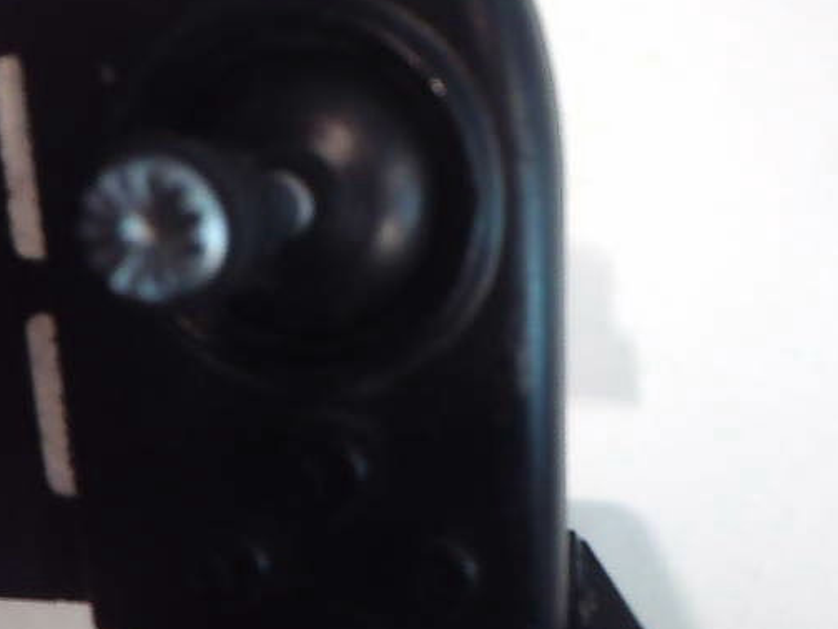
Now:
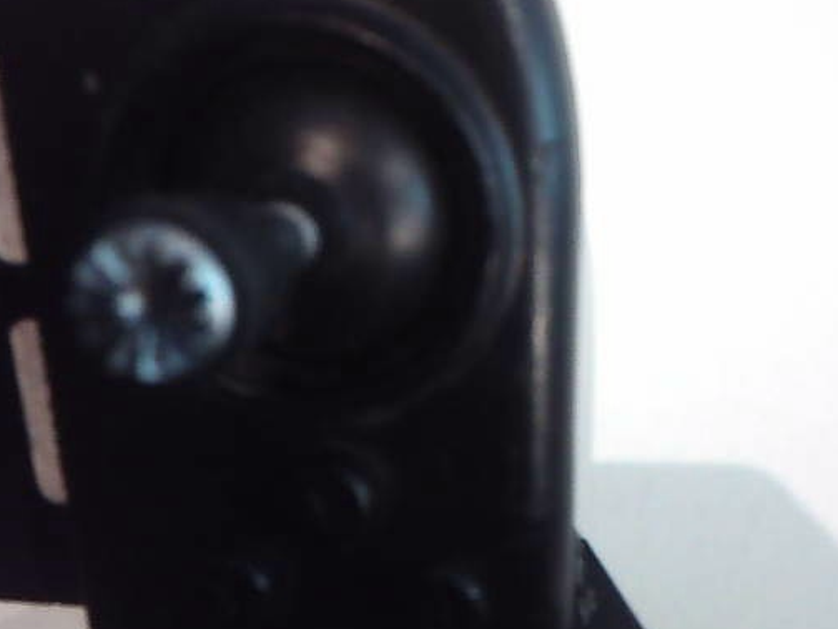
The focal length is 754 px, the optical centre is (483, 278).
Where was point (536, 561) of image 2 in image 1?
on the gripper
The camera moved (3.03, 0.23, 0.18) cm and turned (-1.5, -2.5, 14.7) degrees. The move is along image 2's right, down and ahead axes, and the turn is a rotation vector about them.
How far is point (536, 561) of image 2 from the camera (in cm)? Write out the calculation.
Match in image 1: it moves with the camera, so can't triangulate
Depth: about 6.3 cm
